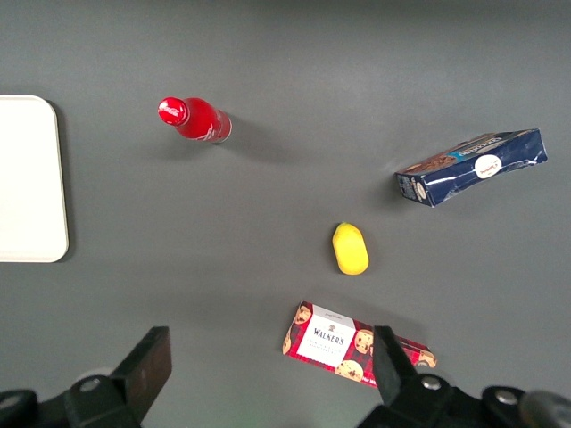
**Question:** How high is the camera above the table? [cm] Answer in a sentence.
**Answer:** The camera is at 54 centimetres.

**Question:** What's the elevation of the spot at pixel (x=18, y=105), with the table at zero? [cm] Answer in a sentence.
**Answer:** It's 0 centimetres up.

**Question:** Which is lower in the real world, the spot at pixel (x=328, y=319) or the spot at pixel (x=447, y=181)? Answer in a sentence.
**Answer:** The spot at pixel (x=328, y=319) is lower.

